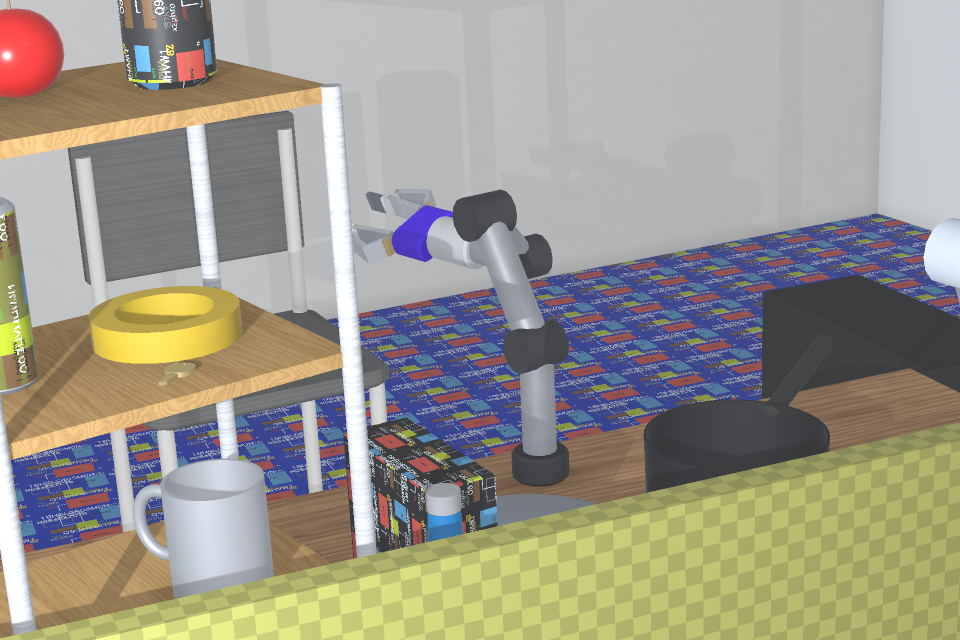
farther from camera: the spot at 267,63 or the mug at 210,527?

the spot at 267,63

The key at 177,372: less than 80 centimetres from camera? Write 1 for yes and 0 for no.

0

In this picture, how far from the camera is the spot at 730,429? A rough figure will do. Write numbers in words.

one hundred eighty-seven centimetres

